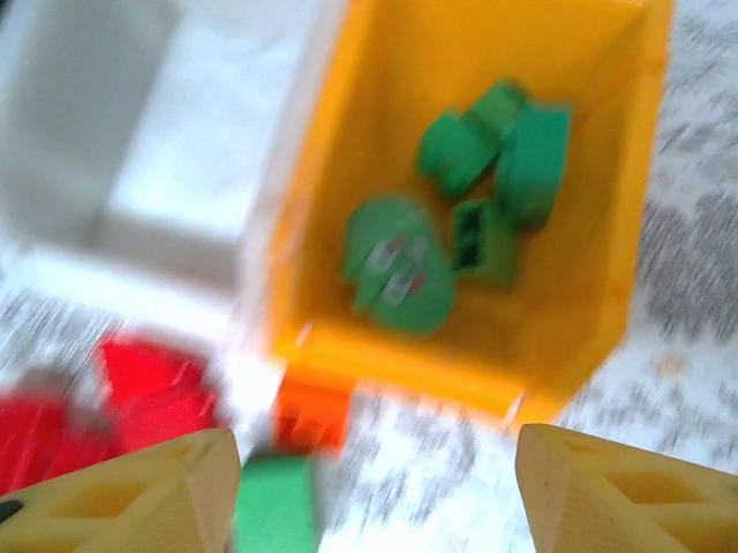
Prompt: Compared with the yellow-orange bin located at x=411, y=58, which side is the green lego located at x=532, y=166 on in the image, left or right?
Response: right

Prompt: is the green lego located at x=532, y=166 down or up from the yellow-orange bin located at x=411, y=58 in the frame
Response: down

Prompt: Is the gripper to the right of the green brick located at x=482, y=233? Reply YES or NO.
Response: NO

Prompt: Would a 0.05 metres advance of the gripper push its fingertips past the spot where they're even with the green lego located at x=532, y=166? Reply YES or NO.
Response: NO

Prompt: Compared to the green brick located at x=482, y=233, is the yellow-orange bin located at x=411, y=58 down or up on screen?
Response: up

